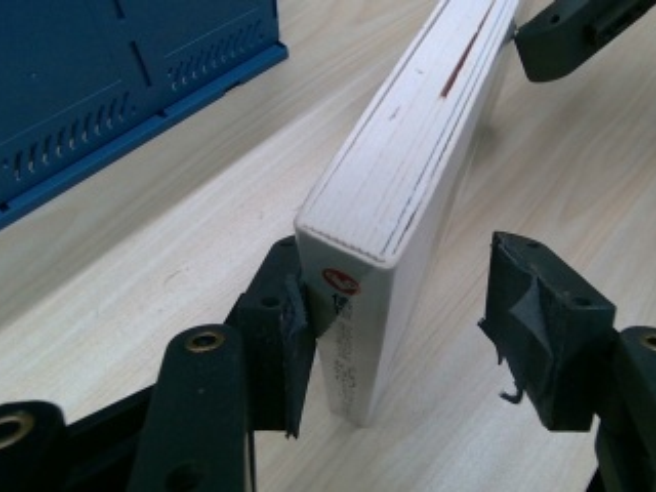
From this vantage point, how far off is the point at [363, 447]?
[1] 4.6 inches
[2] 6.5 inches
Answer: [2]
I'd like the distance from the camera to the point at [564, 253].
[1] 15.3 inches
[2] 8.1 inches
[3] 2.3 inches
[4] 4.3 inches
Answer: [2]
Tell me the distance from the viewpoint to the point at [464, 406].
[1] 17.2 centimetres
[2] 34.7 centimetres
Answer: [1]
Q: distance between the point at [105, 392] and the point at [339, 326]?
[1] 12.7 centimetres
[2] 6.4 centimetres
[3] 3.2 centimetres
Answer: [1]
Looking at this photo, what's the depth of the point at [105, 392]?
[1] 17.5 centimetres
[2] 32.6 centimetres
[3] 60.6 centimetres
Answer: [1]
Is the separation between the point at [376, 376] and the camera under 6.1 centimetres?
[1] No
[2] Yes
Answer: [1]
